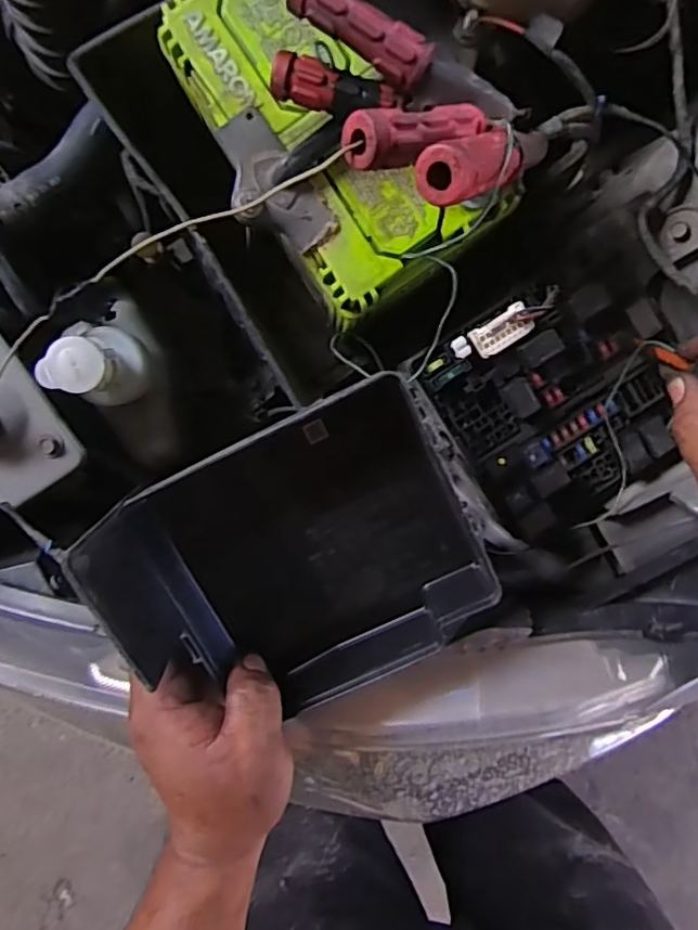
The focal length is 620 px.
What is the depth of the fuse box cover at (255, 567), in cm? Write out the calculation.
Edge pixels: (120, 654), (452, 488)
Actual size ≈ 18.9 cm
Size in pixels = √((452 - 120)² + (654 - 488)²) = 371 px
Depth = focal length · actual size / size in pixels = 620 · 18.9 / 371 = 31.6 cm
